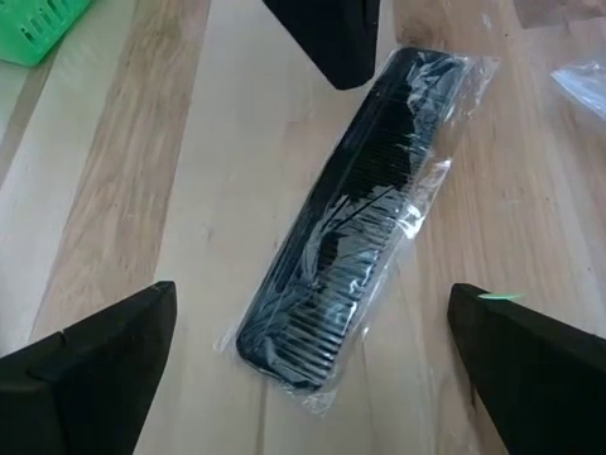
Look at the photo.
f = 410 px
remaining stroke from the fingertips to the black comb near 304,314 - 0.9 cm
